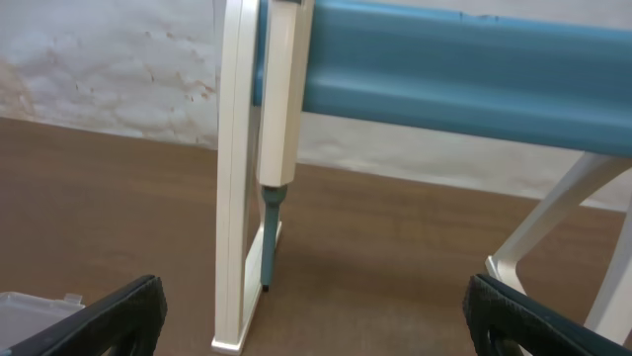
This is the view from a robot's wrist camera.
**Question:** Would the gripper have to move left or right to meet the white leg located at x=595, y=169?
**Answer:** right

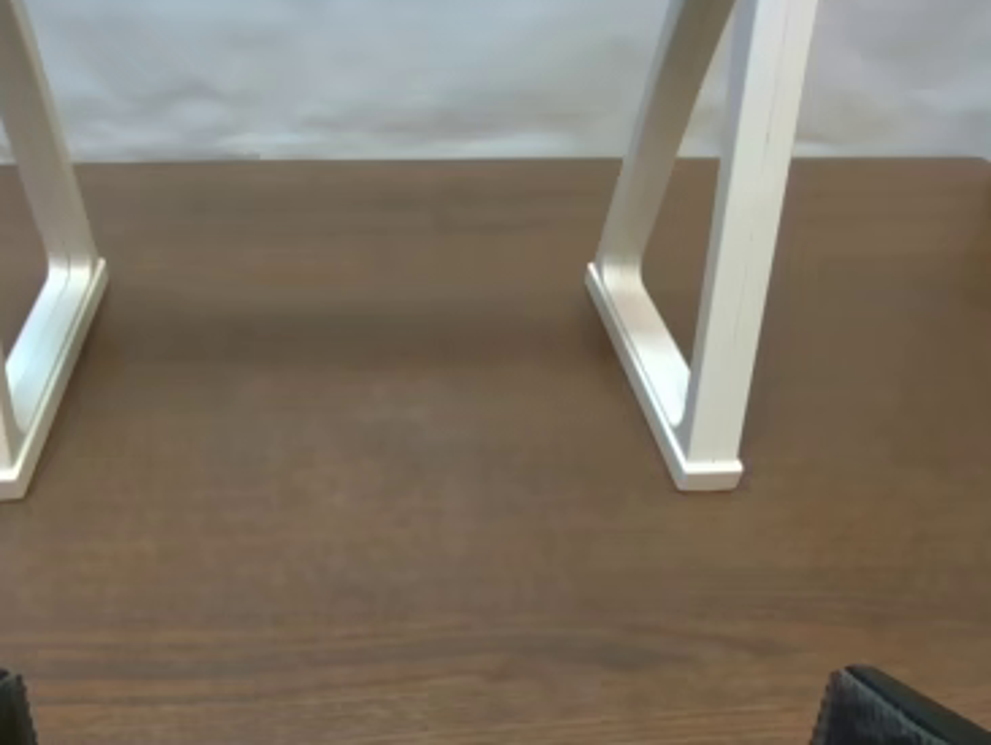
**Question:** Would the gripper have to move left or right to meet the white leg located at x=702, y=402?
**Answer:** right

